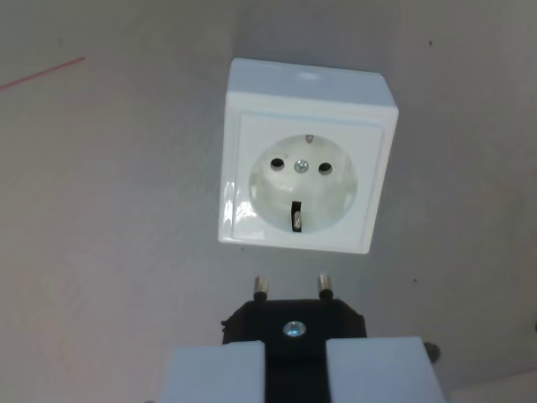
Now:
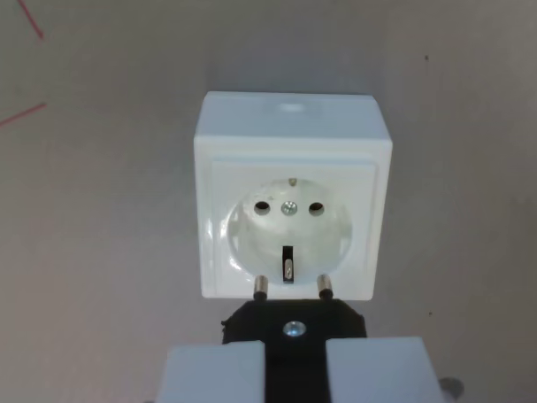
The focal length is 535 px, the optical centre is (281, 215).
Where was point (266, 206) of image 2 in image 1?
[281, 163]
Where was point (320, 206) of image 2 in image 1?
[329, 167]
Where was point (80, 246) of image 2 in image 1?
[101, 194]
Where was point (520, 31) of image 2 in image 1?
[514, 25]
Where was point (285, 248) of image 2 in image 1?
[294, 203]
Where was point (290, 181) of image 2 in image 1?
[307, 138]
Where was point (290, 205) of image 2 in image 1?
[302, 163]
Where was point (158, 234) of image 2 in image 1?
[175, 188]
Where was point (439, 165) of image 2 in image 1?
[433, 141]
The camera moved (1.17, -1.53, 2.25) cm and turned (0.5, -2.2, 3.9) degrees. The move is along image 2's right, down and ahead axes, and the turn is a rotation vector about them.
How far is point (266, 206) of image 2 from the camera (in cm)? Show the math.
Same point in image 1: (281, 163)
Lens distortion: small
Corrected for the turn = (281, 163) rotated by (-0.5, 2.2, -3.9) degrees = (298, 167)
Parallax in y = 167 - 206 = -39 px
Pixels from centre = 167 - 215 = -48 px
Depth = (focal length · move down - pixels from centre · move ahead) / parallax = (535 · (-1.53) - (-48) · 2.25) / (-39) = (-818.55 - (-108)) / (-39) = -710.55 / (-39) = 18.2 cm
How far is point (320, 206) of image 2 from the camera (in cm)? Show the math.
Same point in image 1: (329, 167)
Lens distortion: small
Corrected for the turn = (329, 167) rotated by (-0.5, 2.2, -3.9) degrees = (346, 168)
Parallax in y = 168 - 206 = -38 px
Pixels from centre = 168 - 215 = -47 px
Depth = (focal length · move down - pixels from centre · move ahead) / parallax = (535 · (-1.53) - (-47) · 2.25) / (-38) = (-818.55 - (-105.75)) / (-38) = -712.8 / (-38) = 18.8 cm
